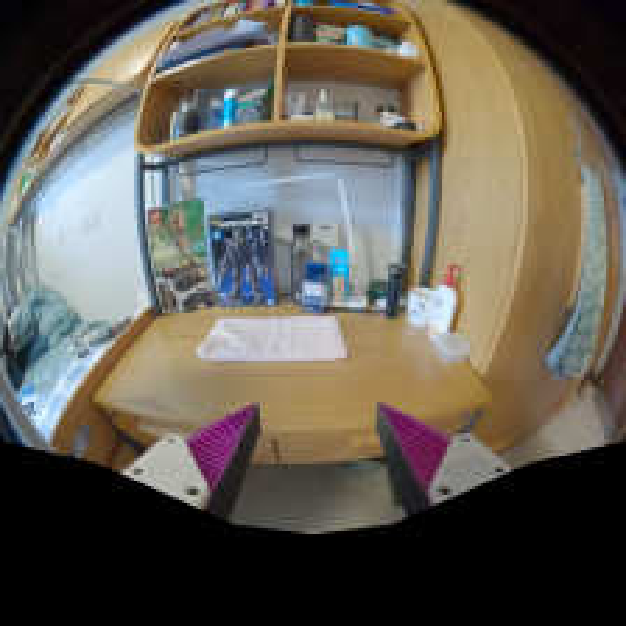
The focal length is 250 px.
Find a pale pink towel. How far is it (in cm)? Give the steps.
Position in the image: (275, 339)
Edges: (205, 339), (342, 339)
Apparent size = 342 − 205 = 137 px
Actual size ≈ 35.1 cm
Depth = focal length × actual size / apparent size = 250 × 35.1 / 137 = 64.1 cm
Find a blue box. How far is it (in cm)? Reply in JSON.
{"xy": [241, 258], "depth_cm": 70.7}
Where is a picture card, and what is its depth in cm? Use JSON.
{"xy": [180, 252], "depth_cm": 68.4}
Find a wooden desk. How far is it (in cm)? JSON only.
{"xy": [197, 384], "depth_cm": 46.2}
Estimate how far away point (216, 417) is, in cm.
38.7
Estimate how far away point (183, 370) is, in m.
0.50
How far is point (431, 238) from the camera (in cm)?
64.6
